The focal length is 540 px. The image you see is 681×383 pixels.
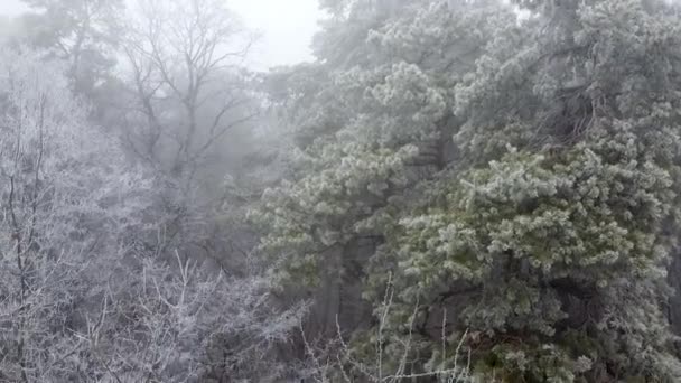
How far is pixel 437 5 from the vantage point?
1009cm

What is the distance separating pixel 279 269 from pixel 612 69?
20.1ft

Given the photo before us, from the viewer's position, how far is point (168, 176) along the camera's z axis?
545 inches

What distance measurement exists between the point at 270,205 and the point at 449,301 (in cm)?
370

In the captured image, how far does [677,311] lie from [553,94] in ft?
15.6

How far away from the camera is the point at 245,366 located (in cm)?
1050

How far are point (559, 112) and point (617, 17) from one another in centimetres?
176

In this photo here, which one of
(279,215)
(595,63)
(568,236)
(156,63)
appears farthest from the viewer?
(156,63)

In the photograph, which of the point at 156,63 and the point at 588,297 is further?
the point at 156,63

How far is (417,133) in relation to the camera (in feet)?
30.5

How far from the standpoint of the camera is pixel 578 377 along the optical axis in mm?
6805

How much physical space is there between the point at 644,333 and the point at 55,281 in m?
8.63

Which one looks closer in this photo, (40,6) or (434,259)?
(434,259)

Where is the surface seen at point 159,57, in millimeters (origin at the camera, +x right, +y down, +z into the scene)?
(-5204, -3850, 15398)

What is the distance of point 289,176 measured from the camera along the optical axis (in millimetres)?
11422

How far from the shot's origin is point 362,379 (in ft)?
34.4

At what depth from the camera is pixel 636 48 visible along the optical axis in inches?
266

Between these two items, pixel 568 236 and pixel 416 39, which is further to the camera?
pixel 416 39

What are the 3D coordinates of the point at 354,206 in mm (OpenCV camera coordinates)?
(252, 272, 9625)

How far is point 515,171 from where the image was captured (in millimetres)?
6508

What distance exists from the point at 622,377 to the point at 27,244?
813 centimetres

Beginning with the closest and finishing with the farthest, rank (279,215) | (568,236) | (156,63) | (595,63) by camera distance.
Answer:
(568,236) → (595,63) → (279,215) → (156,63)

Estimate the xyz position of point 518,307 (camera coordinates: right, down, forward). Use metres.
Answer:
(2.27, 1.48, 6.84)
